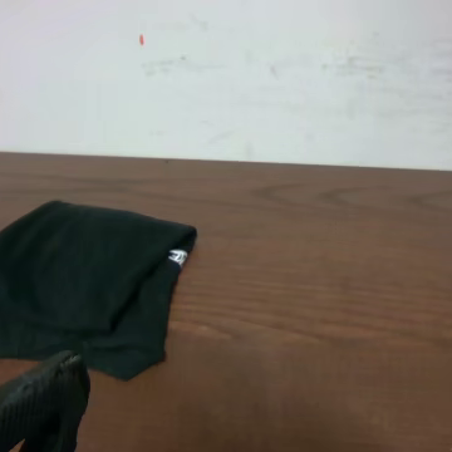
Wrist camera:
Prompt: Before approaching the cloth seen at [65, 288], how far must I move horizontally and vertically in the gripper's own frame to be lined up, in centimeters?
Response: Left by 17.3 cm, then down by 11.4 cm.

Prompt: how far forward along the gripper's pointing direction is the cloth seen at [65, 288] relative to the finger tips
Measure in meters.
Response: About 0.198 m.

